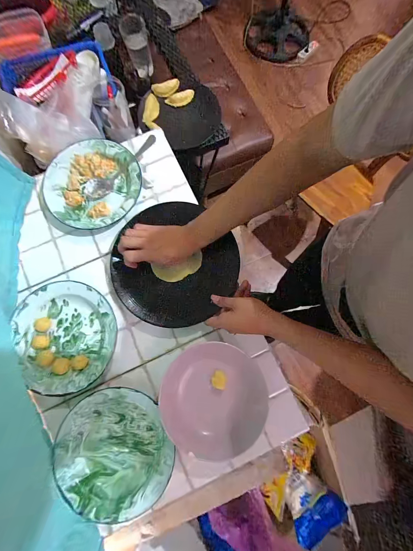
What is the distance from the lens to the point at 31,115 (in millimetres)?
553

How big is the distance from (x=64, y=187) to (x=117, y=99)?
321 millimetres

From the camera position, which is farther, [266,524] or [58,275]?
[266,524]

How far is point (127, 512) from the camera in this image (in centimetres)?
42.2

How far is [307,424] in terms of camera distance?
70.6cm

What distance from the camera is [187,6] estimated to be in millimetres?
1209

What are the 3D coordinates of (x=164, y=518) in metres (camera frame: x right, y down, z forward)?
(-0.077, 0.442, 0.442)

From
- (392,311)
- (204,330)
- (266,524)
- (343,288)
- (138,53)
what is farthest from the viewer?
(138,53)

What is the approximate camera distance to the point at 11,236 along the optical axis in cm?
53.6

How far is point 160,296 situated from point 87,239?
21.9cm

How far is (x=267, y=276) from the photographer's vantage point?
4.761 feet

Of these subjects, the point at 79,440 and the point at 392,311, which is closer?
the point at 392,311

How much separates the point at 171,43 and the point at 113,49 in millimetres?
382

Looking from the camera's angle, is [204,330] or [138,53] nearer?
[204,330]

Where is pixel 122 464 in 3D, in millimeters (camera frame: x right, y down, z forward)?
(-159, 357, 458)

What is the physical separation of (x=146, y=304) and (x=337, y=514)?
0.791 m

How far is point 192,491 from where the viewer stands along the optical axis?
0.452m

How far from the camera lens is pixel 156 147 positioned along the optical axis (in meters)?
0.584

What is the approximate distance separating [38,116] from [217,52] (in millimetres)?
1152

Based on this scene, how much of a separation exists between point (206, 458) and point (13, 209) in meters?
0.641

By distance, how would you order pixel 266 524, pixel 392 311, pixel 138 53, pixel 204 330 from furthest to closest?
pixel 138 53 → pixel 266 524 → pixel 204 330 → pixel 392 311

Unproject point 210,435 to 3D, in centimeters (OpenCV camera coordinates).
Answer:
(0.7, 28.9, 43.8)

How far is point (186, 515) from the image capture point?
1.480 ft
